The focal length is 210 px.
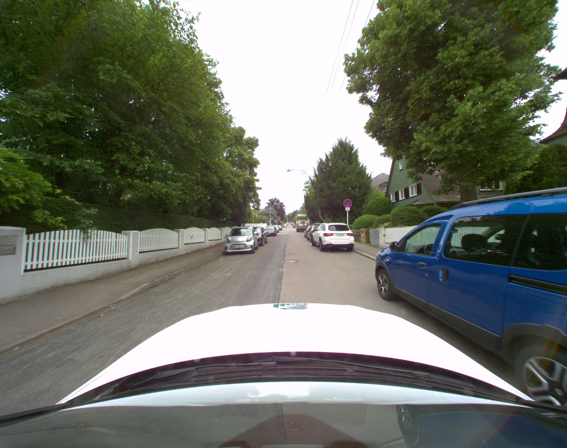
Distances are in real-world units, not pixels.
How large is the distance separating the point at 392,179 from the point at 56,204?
25825 millimetres

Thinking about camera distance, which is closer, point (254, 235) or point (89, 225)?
point (89, 225)

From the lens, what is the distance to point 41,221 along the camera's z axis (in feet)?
17.5

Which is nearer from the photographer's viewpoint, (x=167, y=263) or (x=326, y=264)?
(x=326, y=264)

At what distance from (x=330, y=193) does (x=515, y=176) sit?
50.6 ft

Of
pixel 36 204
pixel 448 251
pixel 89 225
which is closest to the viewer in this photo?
pixel 448 251

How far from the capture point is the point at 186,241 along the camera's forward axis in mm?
12096

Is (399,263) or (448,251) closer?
(448,251)

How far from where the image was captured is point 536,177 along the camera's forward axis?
522 inches

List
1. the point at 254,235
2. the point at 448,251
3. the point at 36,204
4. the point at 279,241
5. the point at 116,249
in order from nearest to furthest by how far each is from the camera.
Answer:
1. the point at 448,251
2. the point at 36,204
3. the point at 116,249
4. the point at 254,235
5. the point at 279,241

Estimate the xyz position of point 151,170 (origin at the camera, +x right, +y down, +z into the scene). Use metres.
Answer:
(-4.88, -1.86, 7.58)

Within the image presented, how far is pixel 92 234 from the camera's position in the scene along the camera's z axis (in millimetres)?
6250

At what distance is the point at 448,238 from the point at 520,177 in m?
17.4

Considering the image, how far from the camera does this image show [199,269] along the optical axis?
7.97m

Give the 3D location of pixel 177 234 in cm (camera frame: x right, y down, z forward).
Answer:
(-576, 59, 1111)

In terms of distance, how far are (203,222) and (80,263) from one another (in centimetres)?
932

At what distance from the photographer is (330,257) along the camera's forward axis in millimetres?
9962

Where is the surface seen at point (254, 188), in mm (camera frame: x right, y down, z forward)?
(-3039, -3117, 19450)

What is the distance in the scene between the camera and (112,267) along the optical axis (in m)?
6.88

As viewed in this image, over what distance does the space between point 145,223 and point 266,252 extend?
592 centimetres

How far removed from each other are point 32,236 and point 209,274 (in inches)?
165

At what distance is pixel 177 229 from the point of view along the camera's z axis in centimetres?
1129

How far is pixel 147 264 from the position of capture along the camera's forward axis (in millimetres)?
8509
